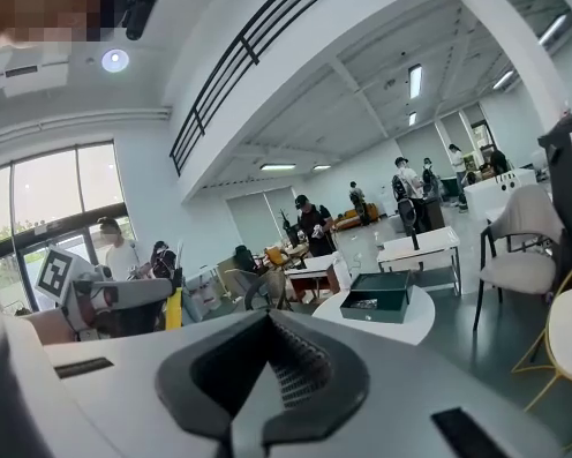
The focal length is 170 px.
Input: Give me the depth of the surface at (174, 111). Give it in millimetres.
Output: 3266 millimetres.
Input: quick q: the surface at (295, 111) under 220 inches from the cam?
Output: Yes.
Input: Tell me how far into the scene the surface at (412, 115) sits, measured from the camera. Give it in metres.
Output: 3.483 metres.
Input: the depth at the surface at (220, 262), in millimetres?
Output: 4227 millimetres.
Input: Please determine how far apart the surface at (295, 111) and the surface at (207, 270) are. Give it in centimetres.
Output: 351.6 centimetres.
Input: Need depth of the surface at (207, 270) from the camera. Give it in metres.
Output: 3.476 metres.
